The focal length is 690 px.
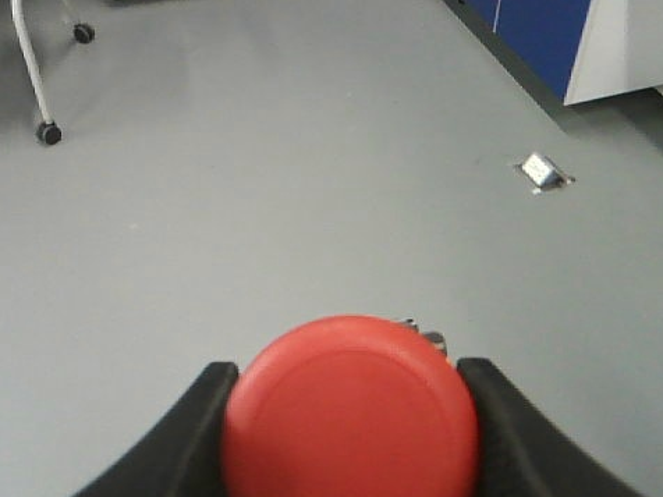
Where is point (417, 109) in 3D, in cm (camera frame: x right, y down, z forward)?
(23.5, -38.3, 187.7)

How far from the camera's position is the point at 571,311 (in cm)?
138.5

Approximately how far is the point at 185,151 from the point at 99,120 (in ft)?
0.94

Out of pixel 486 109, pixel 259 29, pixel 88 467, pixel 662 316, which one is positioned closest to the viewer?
pixel 88 467

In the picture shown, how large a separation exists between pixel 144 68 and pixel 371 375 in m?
2.09

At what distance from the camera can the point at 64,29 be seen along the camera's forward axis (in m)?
2.20

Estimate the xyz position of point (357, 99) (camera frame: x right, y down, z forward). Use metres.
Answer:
(0.072, -0.417, 1.914)

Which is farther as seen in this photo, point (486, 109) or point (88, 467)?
point (486, 109)

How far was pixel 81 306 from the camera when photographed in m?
1.42

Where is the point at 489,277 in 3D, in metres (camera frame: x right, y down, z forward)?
(0.336, 0.062, 1.454)

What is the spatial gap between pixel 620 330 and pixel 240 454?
1389mm

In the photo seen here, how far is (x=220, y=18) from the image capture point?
2.24 metres

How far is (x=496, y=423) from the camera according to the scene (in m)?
0.09

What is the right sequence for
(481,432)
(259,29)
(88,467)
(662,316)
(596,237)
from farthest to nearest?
1. (259,29)
2. (596,237)
3. (662,316)
4. (88,467)
5. (481,432)

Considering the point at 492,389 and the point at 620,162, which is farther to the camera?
the point at 620,162

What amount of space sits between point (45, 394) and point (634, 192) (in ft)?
4.42

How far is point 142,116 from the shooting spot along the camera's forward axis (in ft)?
6.15

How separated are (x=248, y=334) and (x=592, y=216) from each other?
2.719ft

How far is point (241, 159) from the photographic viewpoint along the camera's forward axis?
1.74 meters

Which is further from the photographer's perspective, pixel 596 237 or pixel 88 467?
pixel 596 237

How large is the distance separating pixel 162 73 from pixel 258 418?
6.749 ft

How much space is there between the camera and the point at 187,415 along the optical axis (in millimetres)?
96

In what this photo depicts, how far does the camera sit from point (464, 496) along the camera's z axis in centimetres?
10.0
